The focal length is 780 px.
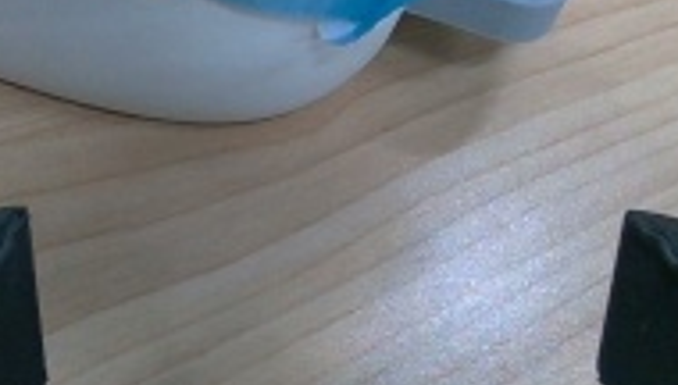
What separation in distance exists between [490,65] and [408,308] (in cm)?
7.6

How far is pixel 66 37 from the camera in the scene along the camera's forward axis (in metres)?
0.140

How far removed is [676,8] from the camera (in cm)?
23.5

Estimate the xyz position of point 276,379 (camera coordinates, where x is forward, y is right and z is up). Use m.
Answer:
(0.135, -0.011, -0.033)

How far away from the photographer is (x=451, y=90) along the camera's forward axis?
0.191 m

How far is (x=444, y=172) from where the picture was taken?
17.5 centimetres

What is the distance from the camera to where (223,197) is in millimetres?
155

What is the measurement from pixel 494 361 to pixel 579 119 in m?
0.074

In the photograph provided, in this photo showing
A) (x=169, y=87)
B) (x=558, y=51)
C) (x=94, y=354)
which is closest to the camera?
(x=94, y=354)

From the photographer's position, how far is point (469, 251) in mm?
163

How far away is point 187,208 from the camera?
152 millimetres

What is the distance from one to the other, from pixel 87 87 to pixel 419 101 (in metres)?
0.076

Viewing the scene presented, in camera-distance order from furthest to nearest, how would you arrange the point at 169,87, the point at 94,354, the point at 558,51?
the point at 558,51 → the point at 169,87 → the point at 94,354

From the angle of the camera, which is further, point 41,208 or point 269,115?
point 269,115

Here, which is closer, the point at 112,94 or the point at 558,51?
the point at 112,94

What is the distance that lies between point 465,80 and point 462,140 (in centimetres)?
2.0

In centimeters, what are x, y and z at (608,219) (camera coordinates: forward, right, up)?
(17.9, 6.0, -0.6)

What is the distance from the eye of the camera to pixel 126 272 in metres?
0.140

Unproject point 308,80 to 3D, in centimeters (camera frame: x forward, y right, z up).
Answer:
(15.8, -0.6, 2.2)

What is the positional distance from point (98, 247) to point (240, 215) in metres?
0.029

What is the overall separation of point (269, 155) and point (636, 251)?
84 millimetres

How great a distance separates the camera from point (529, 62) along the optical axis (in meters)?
0.205
